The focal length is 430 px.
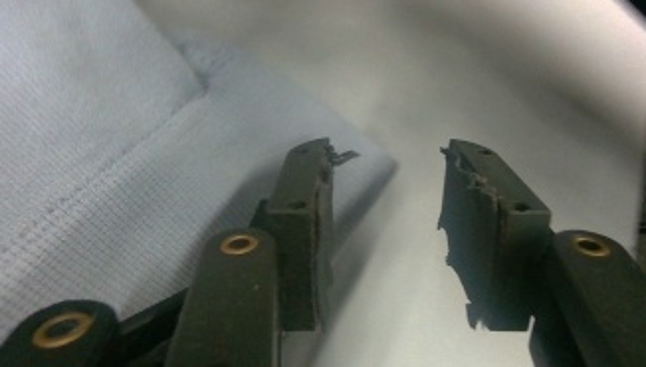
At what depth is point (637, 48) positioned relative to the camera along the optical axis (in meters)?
0.213

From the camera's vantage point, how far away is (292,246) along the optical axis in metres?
0.074

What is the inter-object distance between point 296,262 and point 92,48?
9.8cm

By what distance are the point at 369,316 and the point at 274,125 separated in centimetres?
6.6

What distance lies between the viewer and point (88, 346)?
2.12 inches

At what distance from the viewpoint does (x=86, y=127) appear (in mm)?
98

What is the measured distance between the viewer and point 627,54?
8.21 inches

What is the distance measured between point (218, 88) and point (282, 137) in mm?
25

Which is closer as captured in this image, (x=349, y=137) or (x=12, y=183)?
(x=12, y=183)

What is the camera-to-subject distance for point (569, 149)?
6.92 inches

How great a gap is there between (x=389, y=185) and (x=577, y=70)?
4.76 inches

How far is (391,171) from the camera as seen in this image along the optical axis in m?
0.152

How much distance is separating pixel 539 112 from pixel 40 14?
0.601 feet

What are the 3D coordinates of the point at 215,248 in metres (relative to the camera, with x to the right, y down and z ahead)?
(-0.017, 0.010, 0.069)

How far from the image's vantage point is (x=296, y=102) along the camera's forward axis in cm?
15.3

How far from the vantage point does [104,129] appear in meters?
0.100

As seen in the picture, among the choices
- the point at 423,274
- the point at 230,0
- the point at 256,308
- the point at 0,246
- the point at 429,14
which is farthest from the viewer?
the point at 429,14

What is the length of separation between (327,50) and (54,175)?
10.5cm

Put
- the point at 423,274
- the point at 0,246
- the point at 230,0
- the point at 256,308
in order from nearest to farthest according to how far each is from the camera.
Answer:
the point at 256,308, the point at 0,246, the point at 423,274, the point at 230,0

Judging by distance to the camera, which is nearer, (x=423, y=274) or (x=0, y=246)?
(x=0, y=246)

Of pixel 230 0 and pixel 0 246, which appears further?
pixel 230 0

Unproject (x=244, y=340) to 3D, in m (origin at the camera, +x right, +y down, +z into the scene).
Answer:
(-0.009, 0.018, 0.052)

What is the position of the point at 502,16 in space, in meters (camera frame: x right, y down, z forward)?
(0.086, -0.079, 0.196)
